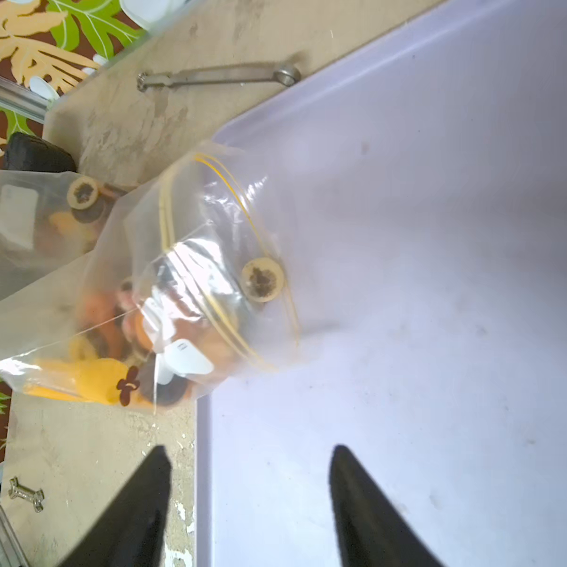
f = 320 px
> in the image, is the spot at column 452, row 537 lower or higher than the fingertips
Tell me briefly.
In the image, the spot at column 452, row 537 appears lower than the fingertips.
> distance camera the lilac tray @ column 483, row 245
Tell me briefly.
154 mm, roughly.
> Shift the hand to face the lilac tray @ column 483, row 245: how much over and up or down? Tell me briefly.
I'd say 113 mm right and 34 mm up.
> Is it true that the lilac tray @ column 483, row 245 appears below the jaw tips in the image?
No.
